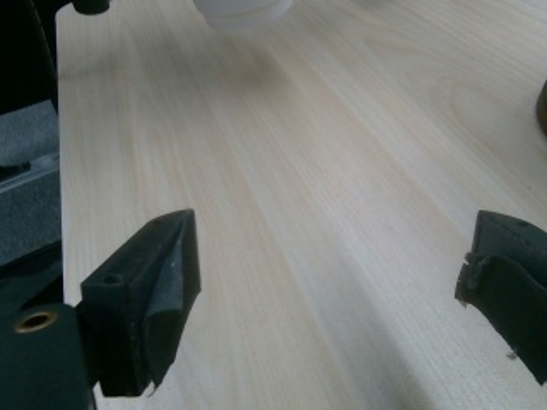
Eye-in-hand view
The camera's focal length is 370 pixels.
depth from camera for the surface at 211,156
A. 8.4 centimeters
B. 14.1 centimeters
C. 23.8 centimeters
C
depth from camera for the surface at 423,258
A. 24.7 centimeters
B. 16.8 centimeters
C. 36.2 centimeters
B
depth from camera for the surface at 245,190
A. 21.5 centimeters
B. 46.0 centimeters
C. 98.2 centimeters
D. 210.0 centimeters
A
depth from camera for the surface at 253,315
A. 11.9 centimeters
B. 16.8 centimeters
B
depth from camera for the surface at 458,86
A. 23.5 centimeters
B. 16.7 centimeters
A
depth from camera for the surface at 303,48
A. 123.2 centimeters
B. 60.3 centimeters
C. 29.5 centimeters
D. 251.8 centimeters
C
